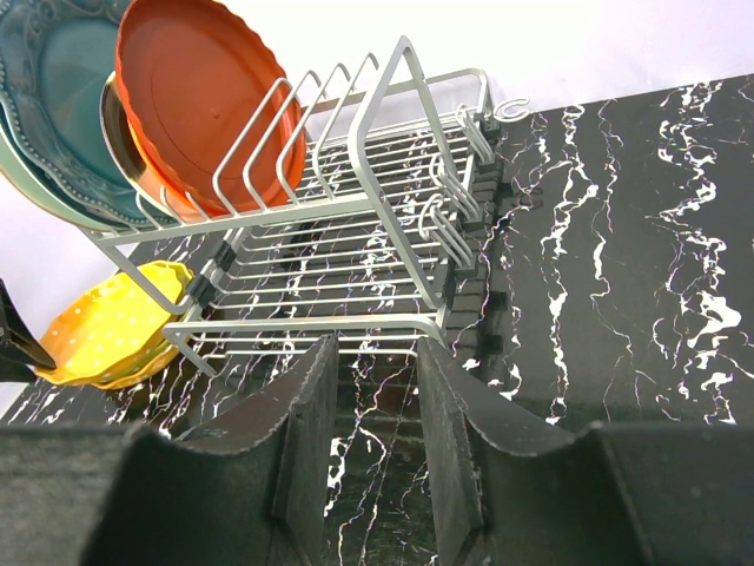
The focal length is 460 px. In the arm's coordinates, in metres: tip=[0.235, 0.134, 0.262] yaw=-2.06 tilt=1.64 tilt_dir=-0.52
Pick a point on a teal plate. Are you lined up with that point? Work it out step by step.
Teal plate: at (55, 41)
Spot straight below the gripper: (516, 553)
Error right in the picture ≈ -0.217 m
Error up in the picture ≈ 0.274 m
Picture right, in the arm's axes = (cos(yaw), sin(yaw)) = (cos(-2.06), sin(-2.06)) = (-0.470, -0.883)
Picture up, in the arm's axes = (-sin(yaw), cos(yaw)) = (0.883, -0.470)
Move = error right · picture right + error up · picture up = -0.217 · (-0.470, -0.883) + 0.274 · (0.883, -0.470) = (0.344, 0.063) m
New position = tip + move = (0.235, 0.134) + (0.344, 0.063) = (0.579, 0.197) m
Distance to move = √(0.344² + 0.063²) = 0.350 m
Lined up (within 0.02 m)? 0.350 ≥ 0.02, so no
